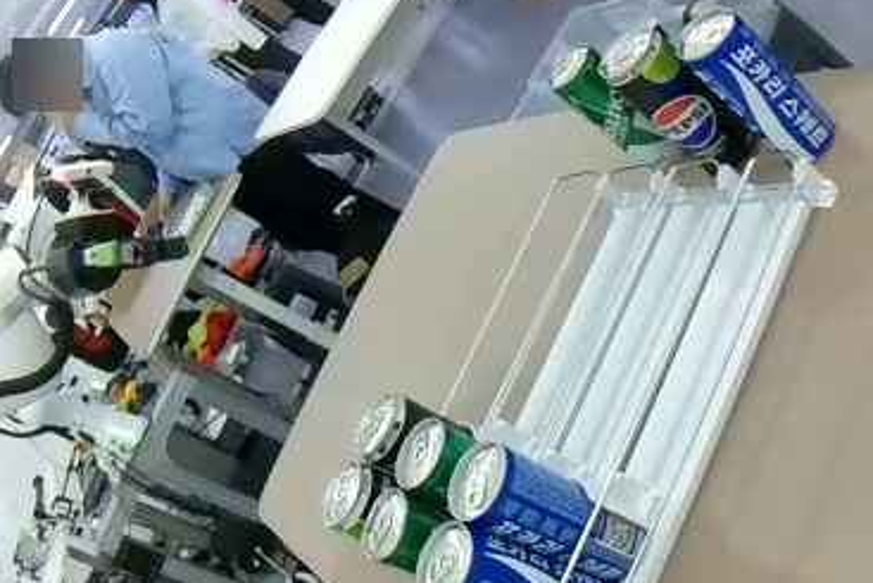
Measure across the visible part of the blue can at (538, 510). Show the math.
Real size ~ 13.2 cm
Endpoints: (455, 468), (631, 558)
Apparent size = sqrt((631 - 455)**2 + (558 - 468)**2) = 198 px
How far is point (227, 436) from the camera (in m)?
3.100
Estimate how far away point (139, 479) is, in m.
2.447
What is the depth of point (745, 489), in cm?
54.8
